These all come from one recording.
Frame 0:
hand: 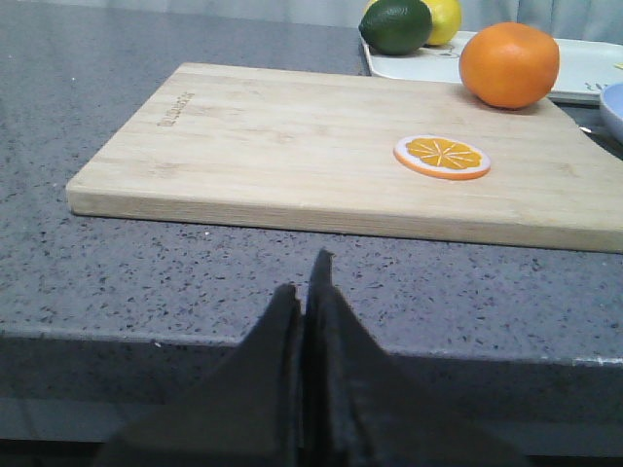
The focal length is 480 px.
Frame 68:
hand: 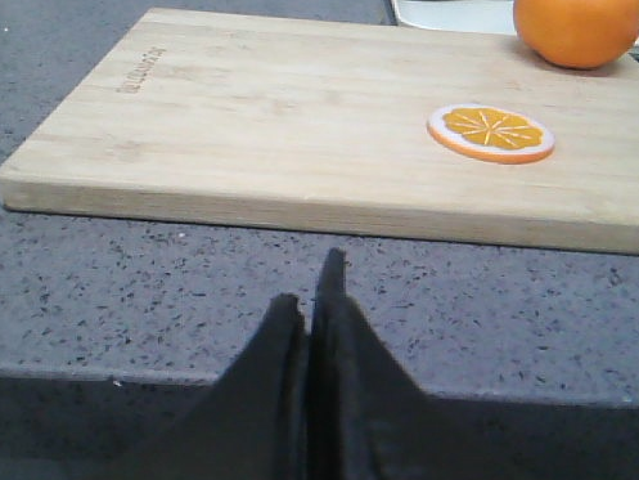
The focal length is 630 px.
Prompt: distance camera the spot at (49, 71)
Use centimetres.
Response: 37.0 centimetres

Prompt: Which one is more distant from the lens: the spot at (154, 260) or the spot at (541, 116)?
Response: the spot at (541, 116)

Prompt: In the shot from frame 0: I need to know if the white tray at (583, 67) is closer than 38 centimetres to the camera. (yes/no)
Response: no

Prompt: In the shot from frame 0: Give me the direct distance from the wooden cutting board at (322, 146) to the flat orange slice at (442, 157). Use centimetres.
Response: 7.4 centimetres

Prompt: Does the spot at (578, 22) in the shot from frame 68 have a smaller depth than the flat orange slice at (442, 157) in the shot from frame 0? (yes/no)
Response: no

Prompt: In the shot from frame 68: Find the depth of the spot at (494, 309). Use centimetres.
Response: 21.9 centimetres

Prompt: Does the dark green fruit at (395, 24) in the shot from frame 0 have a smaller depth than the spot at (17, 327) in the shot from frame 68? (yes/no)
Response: no

